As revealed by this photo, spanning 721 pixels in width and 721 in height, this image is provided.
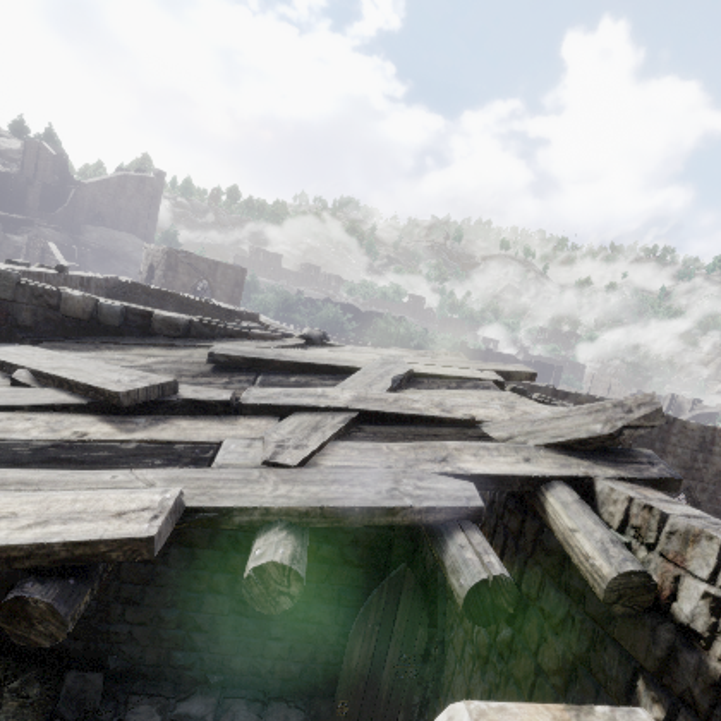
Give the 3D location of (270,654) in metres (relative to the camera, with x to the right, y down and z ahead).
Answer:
(-1.73, 5.79, 10.50)

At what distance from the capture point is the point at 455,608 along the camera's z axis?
7.48m

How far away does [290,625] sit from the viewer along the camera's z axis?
10491mm

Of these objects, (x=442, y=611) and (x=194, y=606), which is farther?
(x=194, y=606)

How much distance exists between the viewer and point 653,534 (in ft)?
13.3

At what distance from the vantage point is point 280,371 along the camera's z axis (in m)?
8.25

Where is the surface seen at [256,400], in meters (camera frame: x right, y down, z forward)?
(-1.13, 0.48, 6.23)

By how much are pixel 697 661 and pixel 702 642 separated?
13 centimetres

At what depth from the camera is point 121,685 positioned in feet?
33.3

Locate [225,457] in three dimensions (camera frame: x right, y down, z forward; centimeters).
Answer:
(-120, 90, 505)

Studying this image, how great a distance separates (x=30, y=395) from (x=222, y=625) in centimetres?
624

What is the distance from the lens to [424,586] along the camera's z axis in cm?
895

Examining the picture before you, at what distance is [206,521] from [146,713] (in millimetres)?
7924

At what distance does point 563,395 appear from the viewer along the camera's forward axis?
68.4 ft

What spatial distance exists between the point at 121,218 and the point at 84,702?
79386 mm

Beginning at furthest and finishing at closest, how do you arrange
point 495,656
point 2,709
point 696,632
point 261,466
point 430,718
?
1. point 2,709
2. point 430,718
3. point 495,656
4. point 261,466
5. point 696,632

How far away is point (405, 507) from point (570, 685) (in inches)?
94.0

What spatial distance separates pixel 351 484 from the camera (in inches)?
178

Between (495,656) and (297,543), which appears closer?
(297,543)

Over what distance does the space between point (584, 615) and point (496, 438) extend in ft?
6.53

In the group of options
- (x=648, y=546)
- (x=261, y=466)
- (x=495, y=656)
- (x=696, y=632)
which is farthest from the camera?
(x=495, y=656)

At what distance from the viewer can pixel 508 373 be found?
907 centimetres

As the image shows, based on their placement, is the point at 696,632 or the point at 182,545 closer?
the point at 696,632
